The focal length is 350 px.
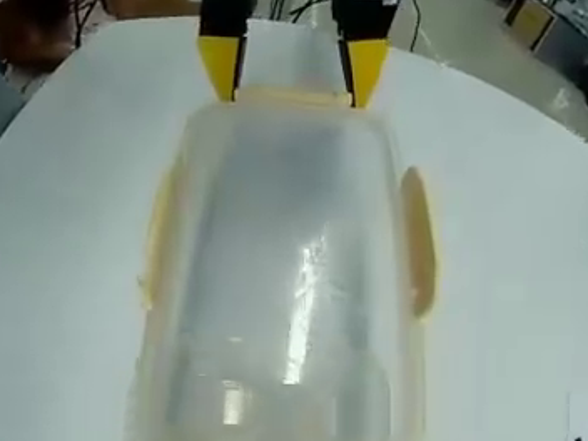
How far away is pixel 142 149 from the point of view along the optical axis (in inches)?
10.77

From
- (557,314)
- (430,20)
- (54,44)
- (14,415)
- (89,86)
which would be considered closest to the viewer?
(14,415)

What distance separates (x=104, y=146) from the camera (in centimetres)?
27.2

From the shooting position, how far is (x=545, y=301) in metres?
0.256

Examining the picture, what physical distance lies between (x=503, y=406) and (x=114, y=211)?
0.320 meters

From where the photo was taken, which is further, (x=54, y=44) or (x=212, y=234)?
(x=54, y=44)

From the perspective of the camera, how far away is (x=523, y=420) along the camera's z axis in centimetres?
19.1

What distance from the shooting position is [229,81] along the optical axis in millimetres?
176

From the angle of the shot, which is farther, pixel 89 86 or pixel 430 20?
pixel 430 20

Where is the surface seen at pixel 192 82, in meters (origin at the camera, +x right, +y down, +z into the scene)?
(-0.100, -0.148, 0.337)

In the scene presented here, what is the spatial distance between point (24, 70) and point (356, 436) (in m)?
0.968

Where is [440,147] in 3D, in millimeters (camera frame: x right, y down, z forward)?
(149, -81, 338)

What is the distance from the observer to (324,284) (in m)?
0.192

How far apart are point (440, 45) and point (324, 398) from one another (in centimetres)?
303.0

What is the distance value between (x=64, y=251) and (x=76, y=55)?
0.320 m

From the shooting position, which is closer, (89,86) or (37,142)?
(37,142)

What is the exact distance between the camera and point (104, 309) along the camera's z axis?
0.192 meters

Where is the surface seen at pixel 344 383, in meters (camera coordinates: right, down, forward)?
(0.026, 0.079, 0.159)

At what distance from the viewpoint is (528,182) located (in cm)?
34.8

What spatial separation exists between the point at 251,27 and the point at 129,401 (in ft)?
1.512

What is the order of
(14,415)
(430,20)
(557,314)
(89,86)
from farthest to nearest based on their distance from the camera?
(430,20)
(89,86)
(557,314)
(14,415)

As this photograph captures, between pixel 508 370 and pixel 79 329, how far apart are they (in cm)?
30.4

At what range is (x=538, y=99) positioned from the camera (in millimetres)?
2466
